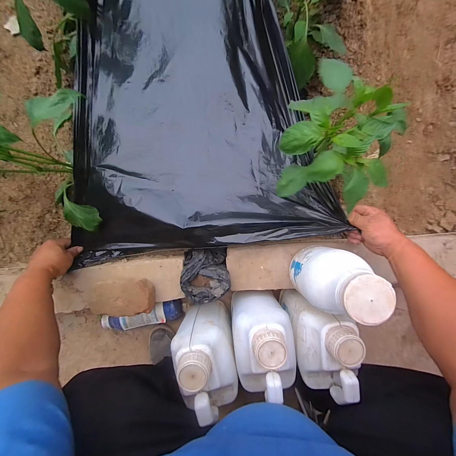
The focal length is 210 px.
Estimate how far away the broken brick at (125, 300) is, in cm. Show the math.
Endpoints: (87, 299), (155, 296)
Physical size ≈ 17.5 cm
Apparent size = √((155 - 87)² + (299 - 296)²) = 68 px
Depth = focal length · physical size / apparent size = 210 · 17.5 / 68 = 54.0 cm
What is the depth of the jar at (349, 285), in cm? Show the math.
Endpoints: (289, 266), (396, 302)
Physical size ≈ 23.2 cm
Apparent size = √((396 - 289)² + (302 - 266)²) = 113 px
Depth = focal length · physical size / apparent size = 210 · 23.2 / 113 = 43.1 cm
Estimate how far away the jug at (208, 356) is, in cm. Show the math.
Endpoints: (197, 304), (213, 424)
Physical size ≈ 30.4 cm
Apparent size = √((213 - 197)² + (424 - 304)²) = 121 px
Depth = focal length · physical size / apparent size = 210 · 30.4 / 121 = 52.8 cm
